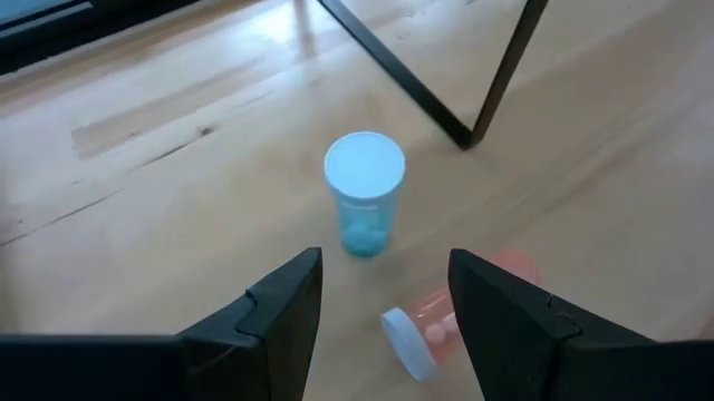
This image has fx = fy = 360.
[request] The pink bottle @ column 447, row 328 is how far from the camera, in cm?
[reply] Maybe 15.1 centimetres.
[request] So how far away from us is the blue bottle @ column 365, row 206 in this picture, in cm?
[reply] Roughly 11.7 centimetres from the viewpoint.
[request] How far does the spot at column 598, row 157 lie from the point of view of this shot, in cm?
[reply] I'd say 18.9 centimetres.
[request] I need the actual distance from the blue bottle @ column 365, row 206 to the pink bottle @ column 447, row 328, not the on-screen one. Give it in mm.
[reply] Approximately 71 millimetres.
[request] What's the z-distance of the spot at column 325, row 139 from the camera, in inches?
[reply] 7.7 inches or so.
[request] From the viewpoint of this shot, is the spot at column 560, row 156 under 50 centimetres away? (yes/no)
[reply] yes
